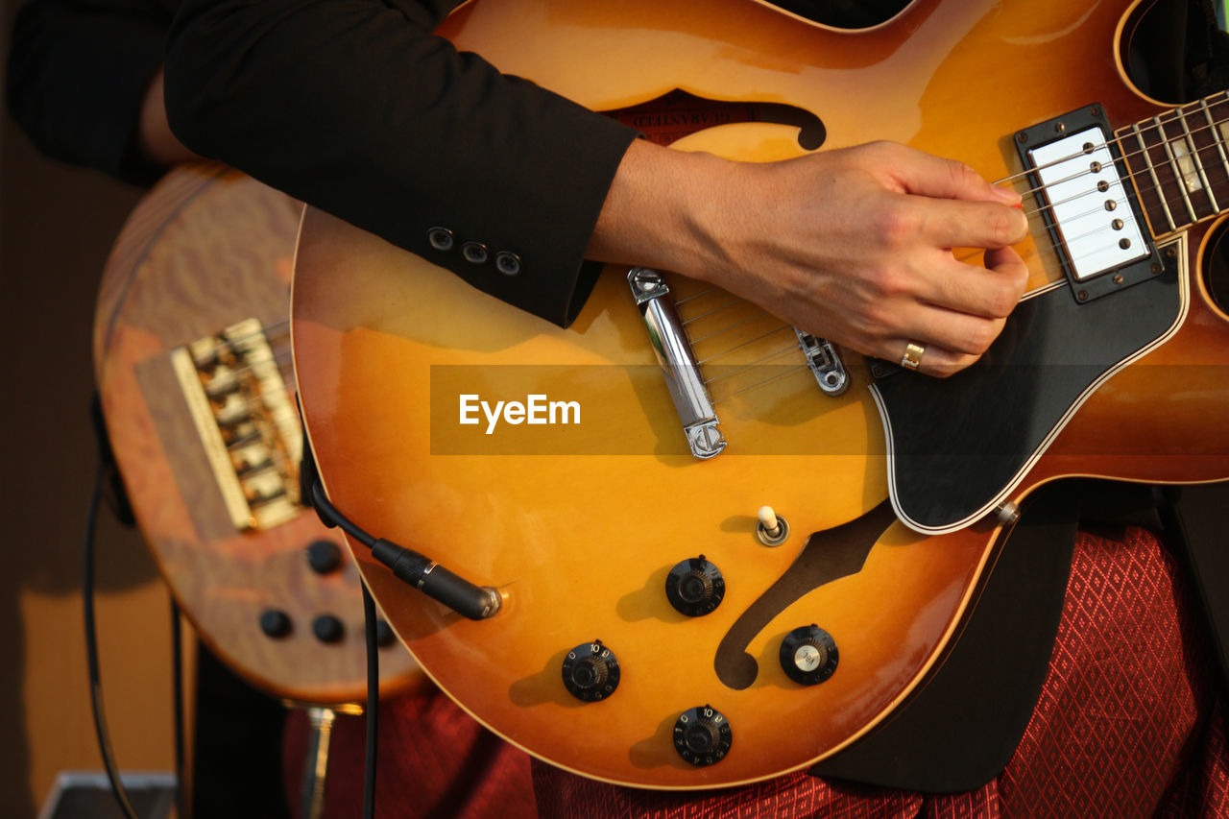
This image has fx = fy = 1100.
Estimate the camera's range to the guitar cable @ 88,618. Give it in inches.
roughly 28.8 in
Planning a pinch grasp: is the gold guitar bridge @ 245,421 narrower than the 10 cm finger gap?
yes
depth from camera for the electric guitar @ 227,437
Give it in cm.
roughly 64.0 cm
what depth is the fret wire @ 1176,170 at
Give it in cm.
roughly 45.2 cm
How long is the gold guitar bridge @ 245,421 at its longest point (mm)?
roughly 115 mm
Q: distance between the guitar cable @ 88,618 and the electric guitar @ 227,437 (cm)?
roughly 19.7 cm
